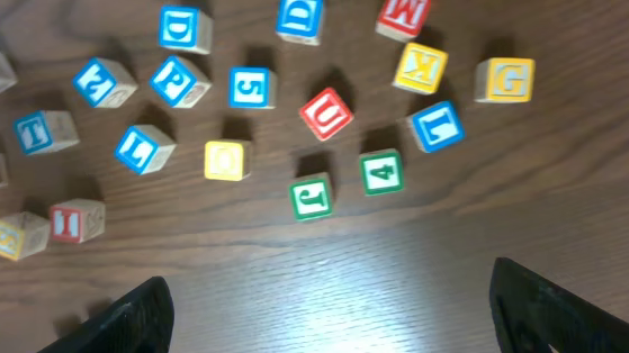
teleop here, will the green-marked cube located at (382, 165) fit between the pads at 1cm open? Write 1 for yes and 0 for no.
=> 0
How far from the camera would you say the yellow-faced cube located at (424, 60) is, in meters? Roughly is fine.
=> 0.27m
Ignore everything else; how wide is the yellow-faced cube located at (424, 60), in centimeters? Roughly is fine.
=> 3cm
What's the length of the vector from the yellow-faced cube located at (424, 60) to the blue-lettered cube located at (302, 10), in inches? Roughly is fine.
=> 4in
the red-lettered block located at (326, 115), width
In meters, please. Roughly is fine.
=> 0.03m
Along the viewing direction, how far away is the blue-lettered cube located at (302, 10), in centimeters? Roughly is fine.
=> 27cm
